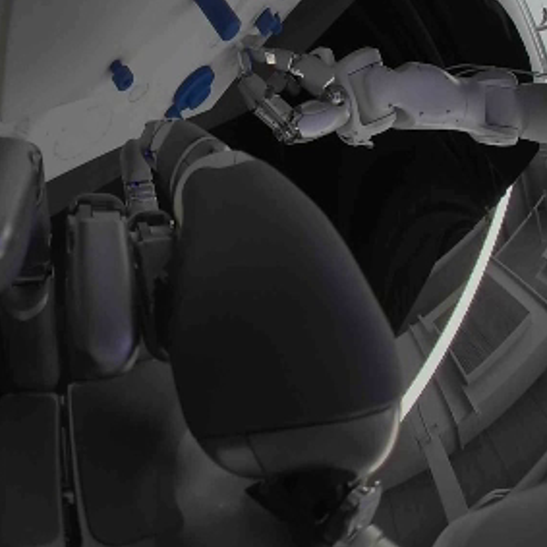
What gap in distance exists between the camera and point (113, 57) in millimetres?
111

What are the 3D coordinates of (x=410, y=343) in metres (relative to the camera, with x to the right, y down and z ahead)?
(1.515, 0.653, 2.778)

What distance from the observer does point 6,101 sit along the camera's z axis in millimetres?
66

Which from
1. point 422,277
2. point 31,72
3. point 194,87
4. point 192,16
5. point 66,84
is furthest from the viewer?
point 422,277

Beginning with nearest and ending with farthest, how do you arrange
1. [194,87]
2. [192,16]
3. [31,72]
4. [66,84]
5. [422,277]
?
[31,72] < [66,84] < [192,16] < [194,87] < [422,277]

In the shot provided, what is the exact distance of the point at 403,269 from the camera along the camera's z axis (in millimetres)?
1326

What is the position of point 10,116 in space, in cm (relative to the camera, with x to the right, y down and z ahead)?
(-13.1, -5.8, 7.5)

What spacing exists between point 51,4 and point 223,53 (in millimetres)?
258

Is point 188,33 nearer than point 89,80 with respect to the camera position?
No

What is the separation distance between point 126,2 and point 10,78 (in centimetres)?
6.8

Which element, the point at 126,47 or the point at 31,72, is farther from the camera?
the point at 126,47

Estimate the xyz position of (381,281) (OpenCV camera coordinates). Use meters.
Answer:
(0.537, 0.047, 1.288)

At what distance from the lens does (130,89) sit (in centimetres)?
17.5

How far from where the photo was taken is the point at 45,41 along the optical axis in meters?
0.063

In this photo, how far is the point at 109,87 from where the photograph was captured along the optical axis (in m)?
0.134

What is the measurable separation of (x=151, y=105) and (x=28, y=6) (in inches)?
7.99

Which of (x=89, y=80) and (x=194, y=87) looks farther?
(x=194, y=87)

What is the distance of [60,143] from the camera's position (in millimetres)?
152

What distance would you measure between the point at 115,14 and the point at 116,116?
0.128 metres

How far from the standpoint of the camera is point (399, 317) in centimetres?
145.8

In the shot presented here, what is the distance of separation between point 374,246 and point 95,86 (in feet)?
3.985

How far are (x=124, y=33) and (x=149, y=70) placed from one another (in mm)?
60

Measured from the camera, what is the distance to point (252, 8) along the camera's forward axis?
21.9 cm
